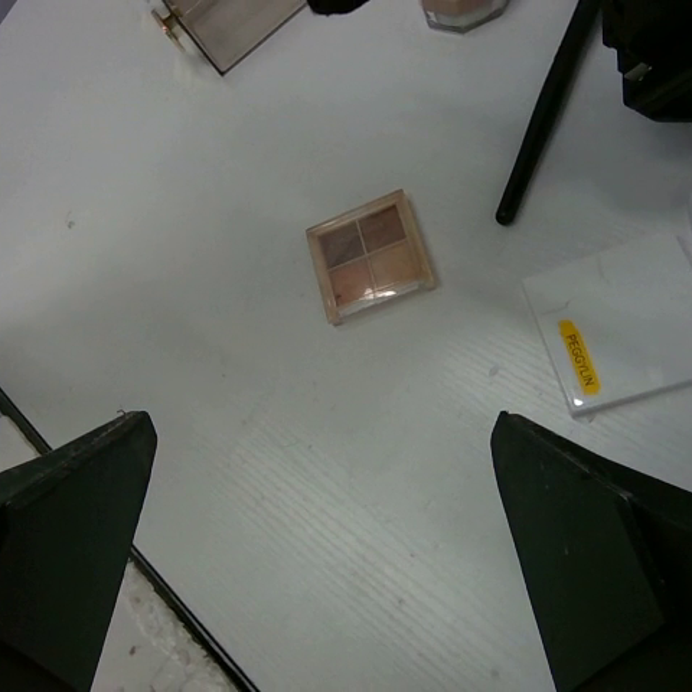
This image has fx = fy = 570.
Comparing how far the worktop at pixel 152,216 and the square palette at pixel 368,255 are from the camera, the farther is the worktop.
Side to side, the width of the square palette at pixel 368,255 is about 7 cm.
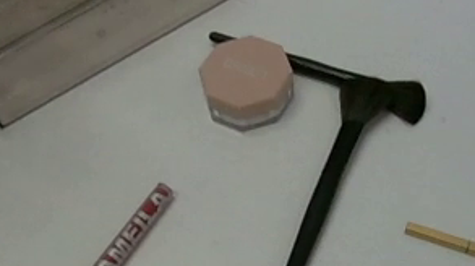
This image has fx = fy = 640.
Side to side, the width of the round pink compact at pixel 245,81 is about 6 cm.
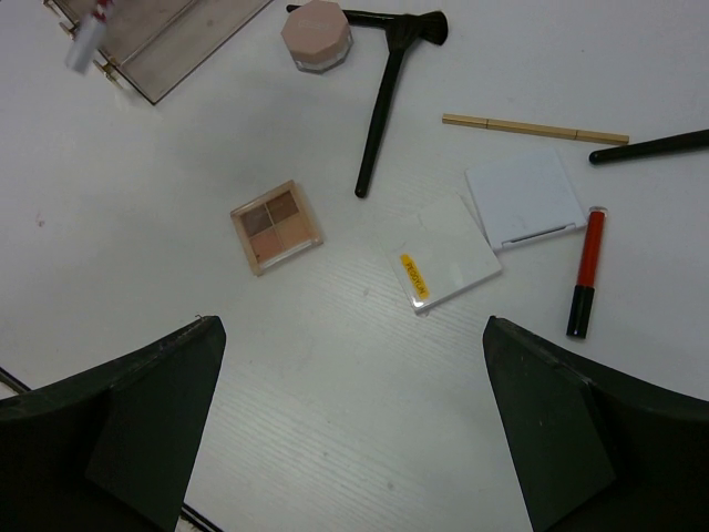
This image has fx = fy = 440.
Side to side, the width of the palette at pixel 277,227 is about 7 cm.
